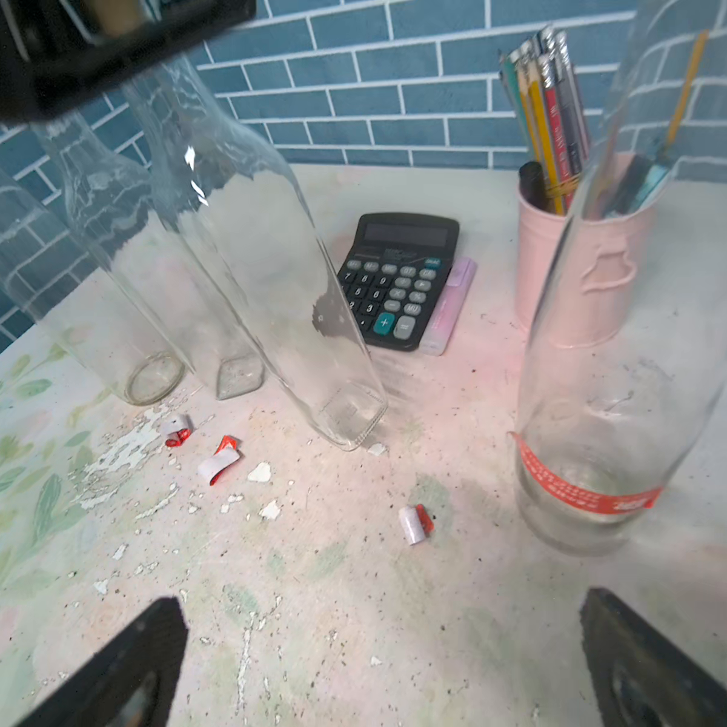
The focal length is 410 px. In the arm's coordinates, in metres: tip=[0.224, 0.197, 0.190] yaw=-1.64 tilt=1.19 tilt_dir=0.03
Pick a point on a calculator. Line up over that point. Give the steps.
Calculator: at (398, 277)
Spot straight below the gripper: (455, 695)
Gap right in the picture ≈ -0.015 m
Gap up in the picture ≈ 0.330 m
Picture right, in the arm's axes = (cos(yaw), sin(yaw)) = (cos(-1.64), sin(-1.64)) = (-0.069, -0.998)
Picture up, in the arm's axes = (-sin(yaw), cos(yaw)) = (0.998, -0.069)
Move = gap right × picture right + gap up × picture up = -0.015 × (-0.069, -0.998) + 0.330 × (0.998, -0.069) = (0.330, -0.008) m
New position = tip + move = (0.224, 0.197) + (0.330, -0.008) = (0.554, 0.189) m
Distance to move = √(0.330² + (-0.008)²) = 0.330 m
Lined up before the move (within 0.02 m)? 0.330 ≥ 0.02, so no
